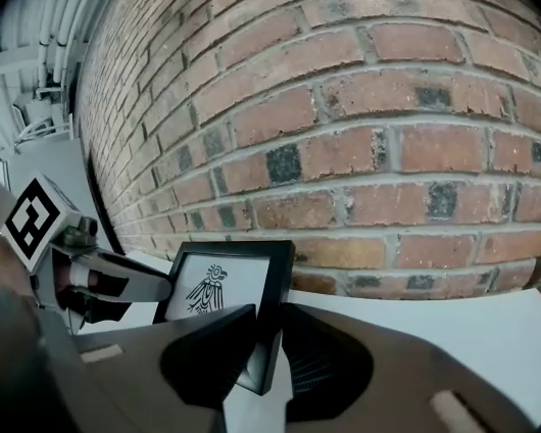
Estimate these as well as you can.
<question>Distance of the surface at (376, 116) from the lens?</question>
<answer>It's about 0.121 meters away.</answer>
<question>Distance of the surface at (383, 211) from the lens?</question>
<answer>It's about 0.147 meters away.</answer>
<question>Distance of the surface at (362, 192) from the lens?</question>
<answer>It's about 0.151 meters away.</answer>
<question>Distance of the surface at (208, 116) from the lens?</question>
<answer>It's about 0.200 meters away.</answer>
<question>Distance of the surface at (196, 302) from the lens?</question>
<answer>It's about 0.126 meters away.</answer>
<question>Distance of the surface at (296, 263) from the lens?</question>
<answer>It's about 0.220 meters away.</answer>
